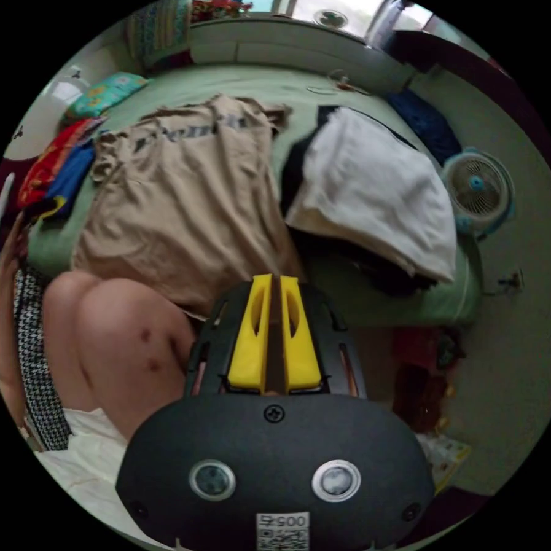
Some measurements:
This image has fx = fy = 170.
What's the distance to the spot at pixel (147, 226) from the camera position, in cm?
roughly 28.4 centimetres

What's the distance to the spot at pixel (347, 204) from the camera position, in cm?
roughly 18.8 centimetres

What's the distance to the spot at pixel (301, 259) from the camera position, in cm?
roughly 29.1 centimetres

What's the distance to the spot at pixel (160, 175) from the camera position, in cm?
roughly 31.7 centimetres

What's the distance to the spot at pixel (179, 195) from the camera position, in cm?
roughly 30.8 centimetres

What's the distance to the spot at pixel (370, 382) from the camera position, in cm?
roughly 77.0 centimetres

